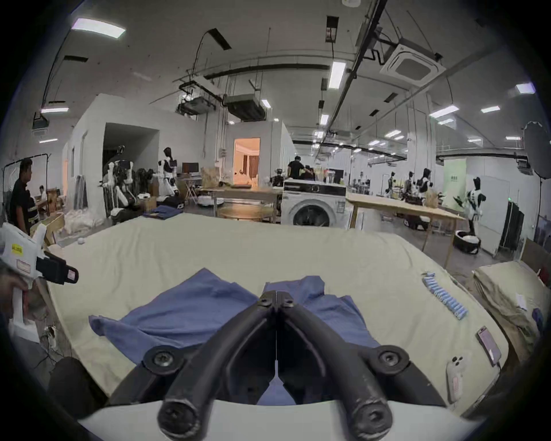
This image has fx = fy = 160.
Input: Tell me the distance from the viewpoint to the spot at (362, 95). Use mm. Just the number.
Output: 5258
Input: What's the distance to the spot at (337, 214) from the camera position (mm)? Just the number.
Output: 1427
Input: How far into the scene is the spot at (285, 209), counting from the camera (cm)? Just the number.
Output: 150.3
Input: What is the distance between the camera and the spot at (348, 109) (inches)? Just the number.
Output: 269.1
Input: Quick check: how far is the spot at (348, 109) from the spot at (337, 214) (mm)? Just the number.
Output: 8657
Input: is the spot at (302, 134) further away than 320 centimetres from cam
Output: yep
